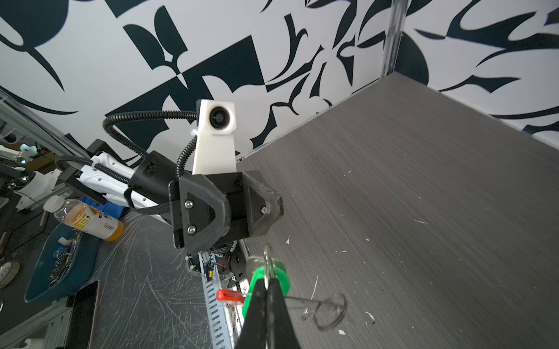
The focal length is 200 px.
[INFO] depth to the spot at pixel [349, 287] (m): 0.395
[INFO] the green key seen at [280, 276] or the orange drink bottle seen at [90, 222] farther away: orange drink bottle
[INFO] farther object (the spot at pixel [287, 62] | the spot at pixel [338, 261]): spot at pixel [287, 62]
